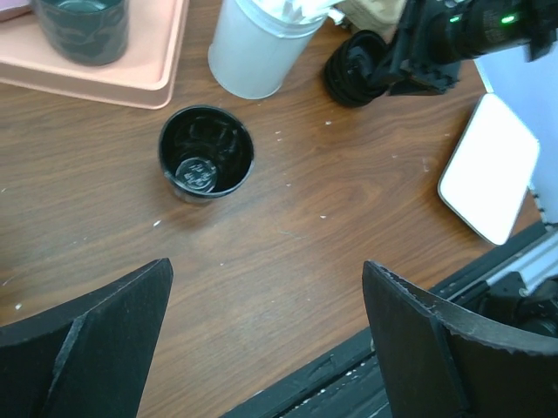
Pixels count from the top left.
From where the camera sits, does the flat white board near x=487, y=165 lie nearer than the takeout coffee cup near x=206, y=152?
nope

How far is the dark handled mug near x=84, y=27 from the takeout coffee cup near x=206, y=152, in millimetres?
162 mm

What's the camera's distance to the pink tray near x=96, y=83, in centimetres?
36 cm

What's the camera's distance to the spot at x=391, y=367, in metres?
0.11 m

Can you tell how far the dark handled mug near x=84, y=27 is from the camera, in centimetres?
32 cm

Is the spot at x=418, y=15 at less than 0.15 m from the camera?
nope

